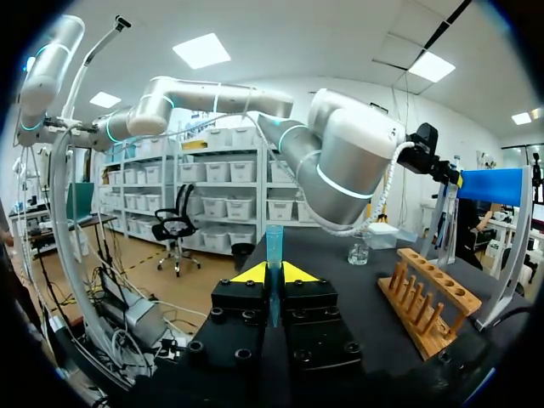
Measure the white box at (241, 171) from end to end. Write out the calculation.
Actual size ≈ 28.6 cm
Endpoints: (230, 171), (255, 171)
Apparent size = 255 − 230 = 25 px
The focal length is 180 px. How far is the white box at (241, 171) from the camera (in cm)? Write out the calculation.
Depth = focal length × actual size ÷ apparent size = 180 × 28.6 ÷ 25 = 205.9 cm
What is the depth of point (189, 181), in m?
2.043
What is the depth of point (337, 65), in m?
1.902
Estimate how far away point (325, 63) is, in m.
1.890
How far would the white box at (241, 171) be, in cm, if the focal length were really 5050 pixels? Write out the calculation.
Depth = focal length × actual size ÷ apparent size = 5050 × 28.6 ÷ 25 = 5777.2 cm
